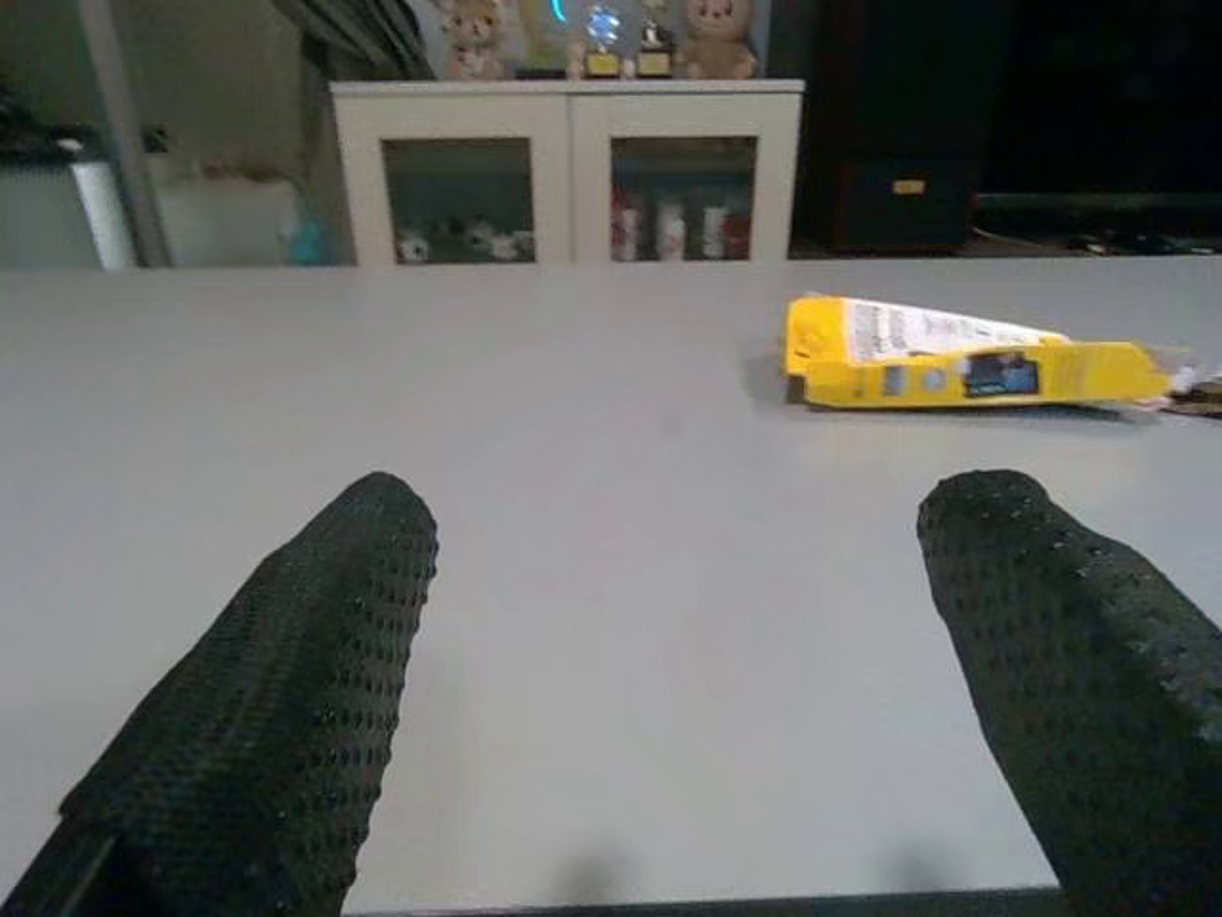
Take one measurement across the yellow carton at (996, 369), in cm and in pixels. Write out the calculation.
Physical size ≈ 21.0 cm
Edges: (784, 346), (1172, 389)
Apparent size = √((1172 - 784)² + (389 - 346)²) = 390 px
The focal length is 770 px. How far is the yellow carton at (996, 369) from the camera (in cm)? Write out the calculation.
Distance from the camera = focal length × physical size / apparent size = 770 × 21.0 / 390 = 41.5 cm
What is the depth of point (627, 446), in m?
0.407
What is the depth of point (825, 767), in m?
0.213
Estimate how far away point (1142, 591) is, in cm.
6.8
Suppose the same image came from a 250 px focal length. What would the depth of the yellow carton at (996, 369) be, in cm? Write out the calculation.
Distance from the camera = focal length × physical size / apparent size = 250 × 21.0 / 390 = 13.5 cm
